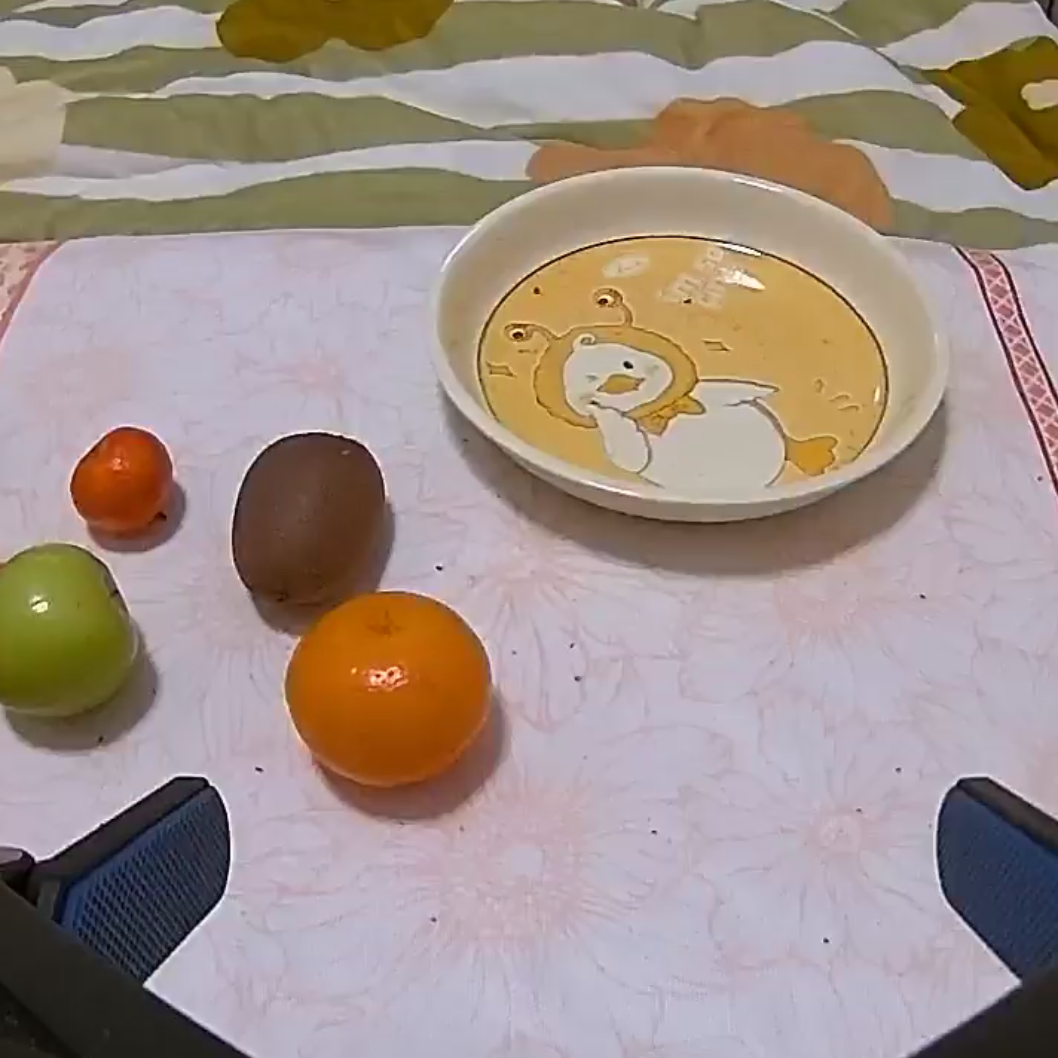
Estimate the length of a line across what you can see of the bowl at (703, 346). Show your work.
Physical size ≈ 19.5 cm
Edge pixels: (434, 343), (942, 343)
Size in pixels = 942 - 434 = 508 px
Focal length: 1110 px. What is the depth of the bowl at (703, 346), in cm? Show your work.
Distance = focal length × physical size / size in pixels = 1110 × 19.5 / 508 = 42.6 cm
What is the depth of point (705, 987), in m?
0.285
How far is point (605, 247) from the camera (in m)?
0.481
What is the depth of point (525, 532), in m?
0.387
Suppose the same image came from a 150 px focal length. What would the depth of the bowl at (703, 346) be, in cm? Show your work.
Distance = focal length × physical size / size in pixels = 150 × 19.5 / 508 = 5.8 cm
